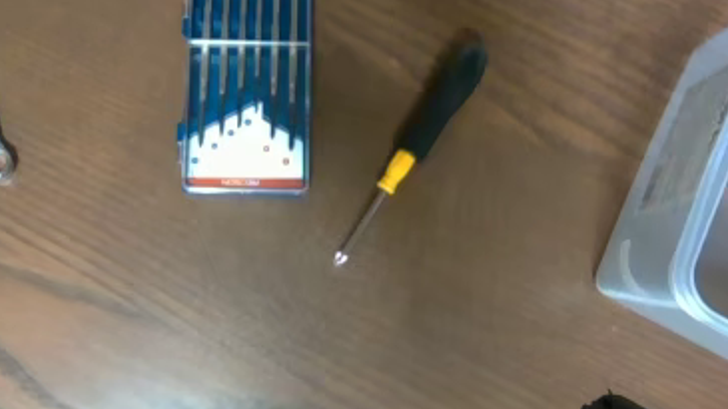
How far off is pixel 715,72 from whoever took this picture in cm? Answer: Around 36 centimetres.
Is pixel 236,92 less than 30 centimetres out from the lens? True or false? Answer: False.
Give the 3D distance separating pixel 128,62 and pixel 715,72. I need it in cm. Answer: Around 31 centimetres.
